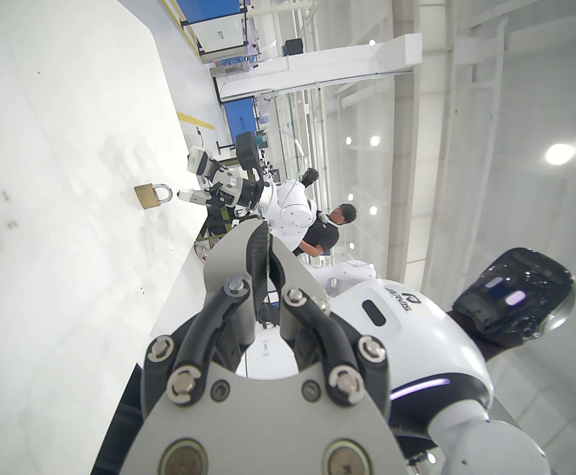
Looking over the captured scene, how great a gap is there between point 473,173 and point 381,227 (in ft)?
6.913

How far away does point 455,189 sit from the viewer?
2837mm

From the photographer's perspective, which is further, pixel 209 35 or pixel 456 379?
pixel 209 35

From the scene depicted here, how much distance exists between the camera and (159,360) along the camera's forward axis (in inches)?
2.70

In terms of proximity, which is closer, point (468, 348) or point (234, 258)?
point (234, 258)

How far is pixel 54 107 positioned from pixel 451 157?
3.839 m

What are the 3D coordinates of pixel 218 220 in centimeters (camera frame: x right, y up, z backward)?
(-58.8, 20.9, -233.3)

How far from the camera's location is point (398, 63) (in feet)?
9.214

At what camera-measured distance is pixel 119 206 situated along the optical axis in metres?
0.342

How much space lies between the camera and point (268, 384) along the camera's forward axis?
0.060 meters

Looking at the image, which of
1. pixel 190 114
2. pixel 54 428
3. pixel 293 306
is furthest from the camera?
pixel 190 114

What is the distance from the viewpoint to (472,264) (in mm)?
2794

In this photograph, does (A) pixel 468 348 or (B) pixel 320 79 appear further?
(B) pixel 320 79

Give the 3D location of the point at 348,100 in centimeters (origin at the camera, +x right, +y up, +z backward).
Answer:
(168.4, 307.1, -460.6)

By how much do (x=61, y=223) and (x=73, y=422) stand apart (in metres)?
0.209

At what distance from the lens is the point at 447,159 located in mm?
2847

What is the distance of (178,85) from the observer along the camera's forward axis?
9.058 feet

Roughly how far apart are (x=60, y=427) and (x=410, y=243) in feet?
14.406

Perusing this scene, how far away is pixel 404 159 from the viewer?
359.9 centimetres

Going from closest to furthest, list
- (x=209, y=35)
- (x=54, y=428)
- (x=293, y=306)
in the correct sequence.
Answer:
(x=293, y=306) < (x=54, y=428) < (x=209, y=35)

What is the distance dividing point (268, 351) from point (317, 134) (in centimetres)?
583.4

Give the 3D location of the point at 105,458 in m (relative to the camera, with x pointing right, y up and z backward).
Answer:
(-0.374, -0.490, -0.422)

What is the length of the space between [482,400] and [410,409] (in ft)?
0.365
